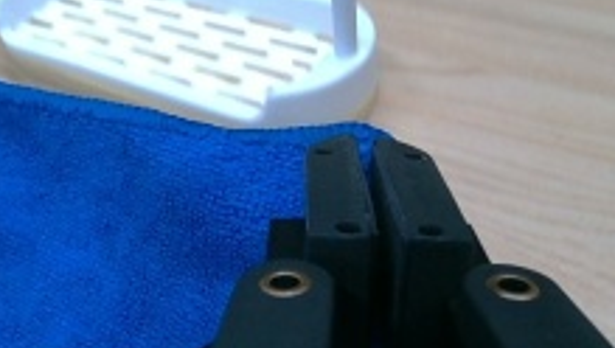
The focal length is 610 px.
depth of the surface at [49, 242]
Give it in inches. Digits only. -> 6.8
camera to the surface at [355, 65] longer than camera to the surface at [110, 9]? Yes or no? -> no
please estimate depth for the surface at [411, 335]
Give it in inches. Digits only. -> 3.1
If I'm looking through this camera, how far away is the surface at [467, 164]? Give it in inches. Digits only. -> 7.7
